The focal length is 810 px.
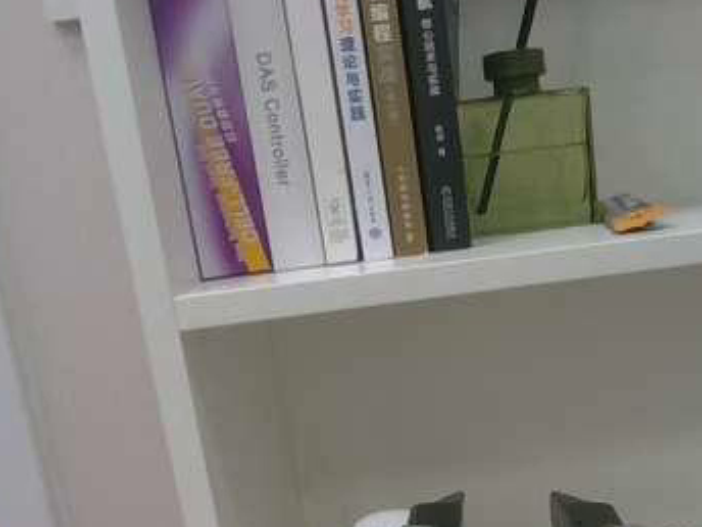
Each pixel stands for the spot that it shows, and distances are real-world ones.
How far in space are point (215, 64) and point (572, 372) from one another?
0.38 m

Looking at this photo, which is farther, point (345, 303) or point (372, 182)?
point (372, 182)

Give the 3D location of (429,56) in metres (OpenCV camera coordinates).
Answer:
(0.045, -0.115, 0.457)

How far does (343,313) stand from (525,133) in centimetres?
22.6

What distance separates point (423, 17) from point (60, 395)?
0.45 meters

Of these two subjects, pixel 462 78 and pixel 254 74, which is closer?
pixel 254 74

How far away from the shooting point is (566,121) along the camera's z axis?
515mm

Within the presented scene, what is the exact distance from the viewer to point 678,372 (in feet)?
2.14

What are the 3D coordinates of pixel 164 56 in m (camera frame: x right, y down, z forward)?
(-0.101, -0.113, 0.474)

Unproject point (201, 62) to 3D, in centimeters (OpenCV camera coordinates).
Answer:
(-8.1, -11.0, 47.3)

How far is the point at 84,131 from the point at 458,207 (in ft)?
1.13

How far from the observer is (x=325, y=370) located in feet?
2.21

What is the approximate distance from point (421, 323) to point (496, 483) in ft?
0.51

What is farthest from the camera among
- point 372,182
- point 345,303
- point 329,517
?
point 329,517

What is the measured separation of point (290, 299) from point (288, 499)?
0.896 ft

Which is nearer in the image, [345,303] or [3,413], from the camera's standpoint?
[345,303]

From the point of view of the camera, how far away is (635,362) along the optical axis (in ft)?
2.15

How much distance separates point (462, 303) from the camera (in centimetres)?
65.8

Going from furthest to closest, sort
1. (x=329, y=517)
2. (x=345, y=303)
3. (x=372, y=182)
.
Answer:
(x=329, y=517)
(x=372, y=182)
(x=345, y=303)

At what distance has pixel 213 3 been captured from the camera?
468 millimetres

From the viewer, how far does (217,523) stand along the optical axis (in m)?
0.44

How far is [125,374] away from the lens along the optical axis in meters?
0.69

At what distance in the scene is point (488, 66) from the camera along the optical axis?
52.4 cm
